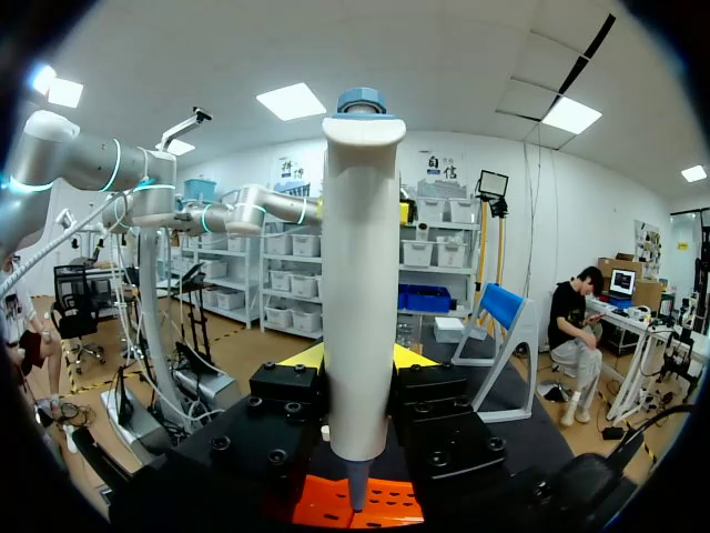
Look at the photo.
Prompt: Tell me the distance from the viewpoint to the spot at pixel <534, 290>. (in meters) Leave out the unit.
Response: 2.289

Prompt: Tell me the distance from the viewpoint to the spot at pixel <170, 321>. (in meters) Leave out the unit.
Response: 0.800

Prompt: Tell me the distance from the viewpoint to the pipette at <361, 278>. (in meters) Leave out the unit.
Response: 0.101

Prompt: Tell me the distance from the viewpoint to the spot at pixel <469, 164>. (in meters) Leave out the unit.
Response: 2.463

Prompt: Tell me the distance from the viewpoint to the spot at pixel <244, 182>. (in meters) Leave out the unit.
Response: 3.266

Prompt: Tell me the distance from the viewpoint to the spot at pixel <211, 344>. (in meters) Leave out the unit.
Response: 2.034

